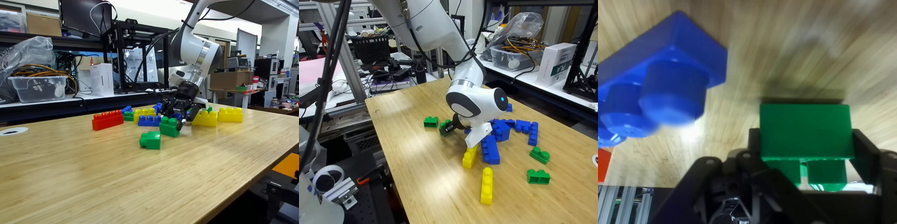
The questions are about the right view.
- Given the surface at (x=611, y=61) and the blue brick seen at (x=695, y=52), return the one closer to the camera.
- the blue brick seen at (x=695, y=52)
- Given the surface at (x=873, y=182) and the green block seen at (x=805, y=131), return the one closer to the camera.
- the surface at (x=873, y=182)
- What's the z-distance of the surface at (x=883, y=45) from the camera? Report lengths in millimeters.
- 106 mm
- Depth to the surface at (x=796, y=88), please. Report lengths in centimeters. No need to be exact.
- 15 cm
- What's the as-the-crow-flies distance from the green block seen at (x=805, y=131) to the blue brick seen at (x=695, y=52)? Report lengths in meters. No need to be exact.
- 0.09 m
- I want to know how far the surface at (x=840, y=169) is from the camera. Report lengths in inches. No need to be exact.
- 6 in
